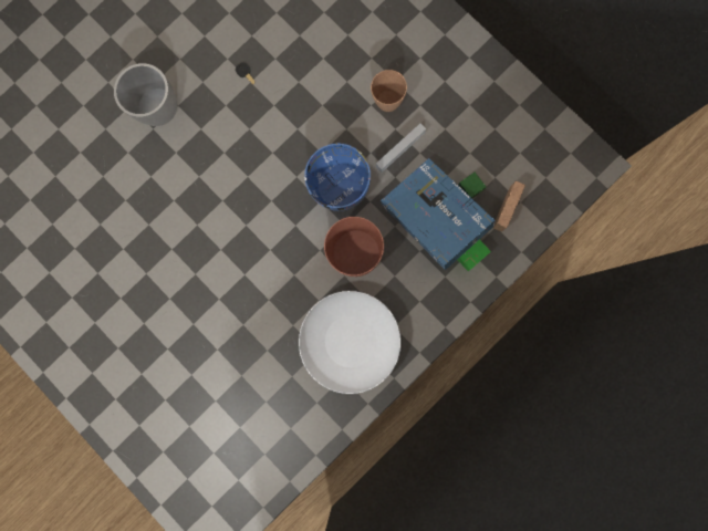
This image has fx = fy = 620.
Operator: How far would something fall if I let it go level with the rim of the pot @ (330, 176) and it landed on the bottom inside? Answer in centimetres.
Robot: 7
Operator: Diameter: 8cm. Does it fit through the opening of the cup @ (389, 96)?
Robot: No.
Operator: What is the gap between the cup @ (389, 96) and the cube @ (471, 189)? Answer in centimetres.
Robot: 16
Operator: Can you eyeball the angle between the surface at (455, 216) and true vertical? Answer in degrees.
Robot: 76
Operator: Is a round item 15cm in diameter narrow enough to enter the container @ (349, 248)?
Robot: No.
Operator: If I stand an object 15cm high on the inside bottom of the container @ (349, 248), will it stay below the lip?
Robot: No.
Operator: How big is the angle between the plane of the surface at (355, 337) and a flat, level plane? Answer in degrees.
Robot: 0
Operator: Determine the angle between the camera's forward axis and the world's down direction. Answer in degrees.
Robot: 6
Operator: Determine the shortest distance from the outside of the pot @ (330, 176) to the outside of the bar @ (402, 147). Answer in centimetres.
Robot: 2
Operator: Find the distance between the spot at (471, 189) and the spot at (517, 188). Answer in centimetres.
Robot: 7
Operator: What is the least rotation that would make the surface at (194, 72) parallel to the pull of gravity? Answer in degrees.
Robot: 90
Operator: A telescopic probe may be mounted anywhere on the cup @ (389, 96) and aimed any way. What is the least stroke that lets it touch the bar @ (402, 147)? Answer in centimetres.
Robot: 5
